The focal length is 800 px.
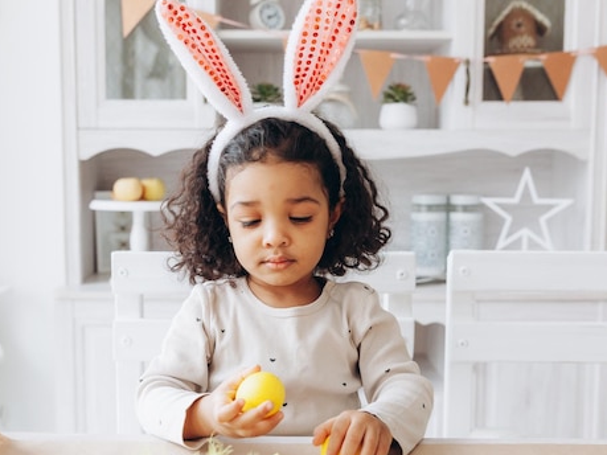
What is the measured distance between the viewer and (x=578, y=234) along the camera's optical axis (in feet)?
6.81

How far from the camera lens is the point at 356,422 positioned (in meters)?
0.71

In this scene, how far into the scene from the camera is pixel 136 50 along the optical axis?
6.55 feet

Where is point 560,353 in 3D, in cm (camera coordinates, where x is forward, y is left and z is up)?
(110, -35, -17)

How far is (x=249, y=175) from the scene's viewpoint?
0.85 meters

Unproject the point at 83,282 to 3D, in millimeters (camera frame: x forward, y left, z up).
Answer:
(2017, 559, -140)

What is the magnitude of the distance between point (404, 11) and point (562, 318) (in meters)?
0.88

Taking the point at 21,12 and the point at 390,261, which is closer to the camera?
the point at 390,261

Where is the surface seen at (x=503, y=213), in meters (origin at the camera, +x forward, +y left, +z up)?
(2.03, -0.50, 0.03)

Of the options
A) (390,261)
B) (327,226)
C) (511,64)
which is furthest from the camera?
(511,64)

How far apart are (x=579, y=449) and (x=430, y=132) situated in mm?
1330

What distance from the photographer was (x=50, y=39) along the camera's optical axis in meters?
2.22

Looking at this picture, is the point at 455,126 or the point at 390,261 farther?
the point at 455,126

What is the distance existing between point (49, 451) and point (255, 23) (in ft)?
4.95

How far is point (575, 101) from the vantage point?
78.8 inches

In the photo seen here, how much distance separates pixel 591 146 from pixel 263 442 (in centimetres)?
152

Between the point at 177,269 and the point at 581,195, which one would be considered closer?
the point at 177,269

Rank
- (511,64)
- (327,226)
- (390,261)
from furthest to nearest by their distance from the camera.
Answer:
1. (511,64)
2. (390,261)
3. (327,226)

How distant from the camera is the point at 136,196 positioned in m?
2.03

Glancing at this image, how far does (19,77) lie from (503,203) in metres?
1.38

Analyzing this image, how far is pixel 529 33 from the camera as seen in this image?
2011 millimetres

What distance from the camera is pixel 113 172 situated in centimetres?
228

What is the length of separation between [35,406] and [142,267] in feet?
4.89
